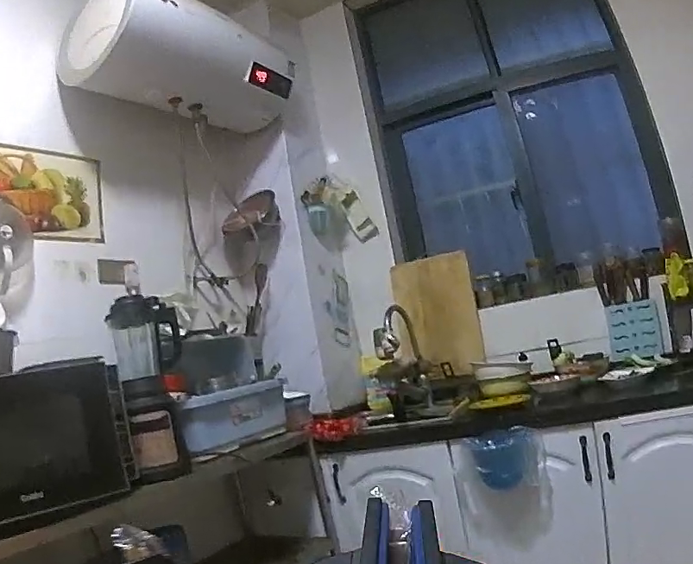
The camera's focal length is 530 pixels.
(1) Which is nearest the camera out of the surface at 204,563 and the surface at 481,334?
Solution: the surface at 204,563
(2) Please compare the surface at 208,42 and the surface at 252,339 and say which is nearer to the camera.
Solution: the surface at 208,42
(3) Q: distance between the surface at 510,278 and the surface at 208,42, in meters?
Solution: 1.38 meters
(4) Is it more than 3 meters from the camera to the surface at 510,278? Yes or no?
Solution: no
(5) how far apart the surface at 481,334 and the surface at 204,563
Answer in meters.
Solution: 1.26 meters
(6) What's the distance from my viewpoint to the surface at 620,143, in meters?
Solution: 1.84 meters
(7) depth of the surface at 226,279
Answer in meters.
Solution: 1.99 meters
